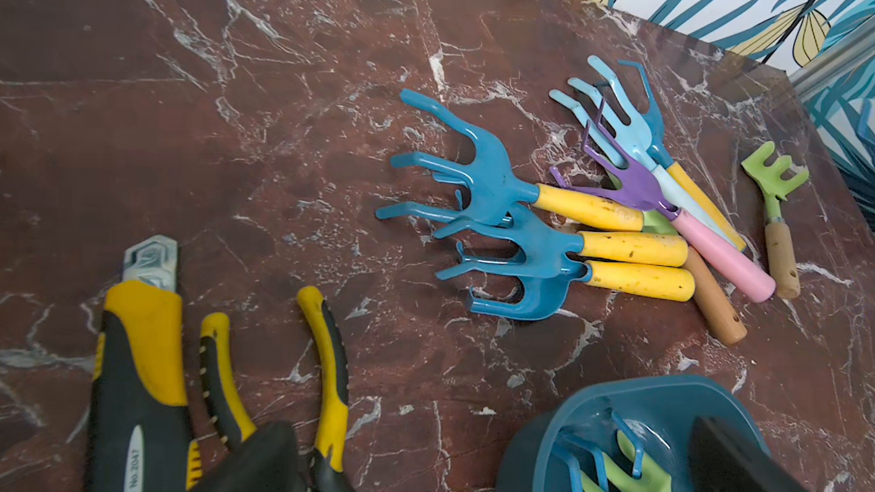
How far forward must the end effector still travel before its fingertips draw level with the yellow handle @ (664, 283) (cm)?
Approx. 20.7 centimeters.
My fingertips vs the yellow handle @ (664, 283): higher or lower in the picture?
Lower.
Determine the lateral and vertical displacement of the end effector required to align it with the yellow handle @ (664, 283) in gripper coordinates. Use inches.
5.4 inches right and 4.6 inches down.
